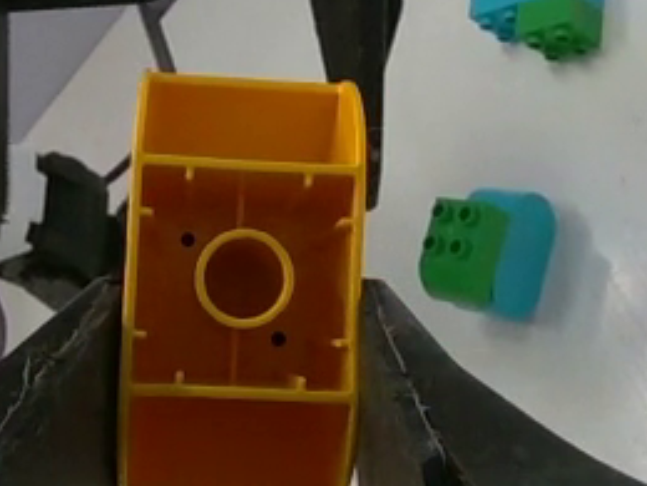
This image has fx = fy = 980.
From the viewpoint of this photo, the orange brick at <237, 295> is 13.8 centimeters away.
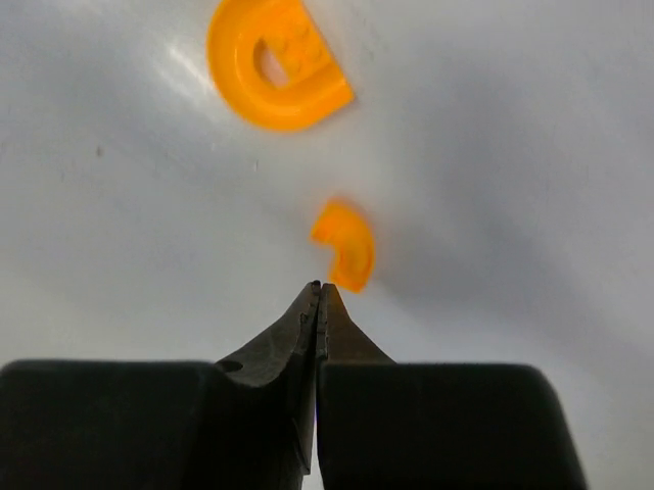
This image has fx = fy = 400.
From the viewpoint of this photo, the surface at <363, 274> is 17.4 centimeters away.
